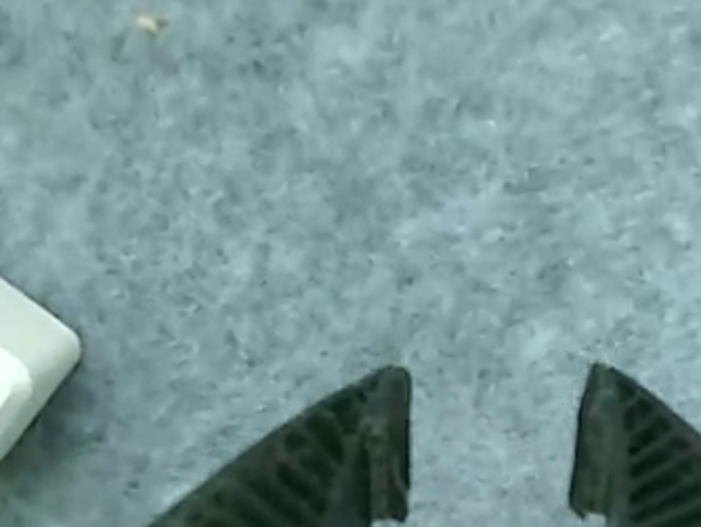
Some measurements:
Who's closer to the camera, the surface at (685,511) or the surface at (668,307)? The surface at (685,511) is closer.
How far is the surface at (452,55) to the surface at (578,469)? About 6.2cm, straight-line.
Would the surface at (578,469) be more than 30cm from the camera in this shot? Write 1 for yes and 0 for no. 0
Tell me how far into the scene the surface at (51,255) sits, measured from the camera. Estimated at 16.0cm.
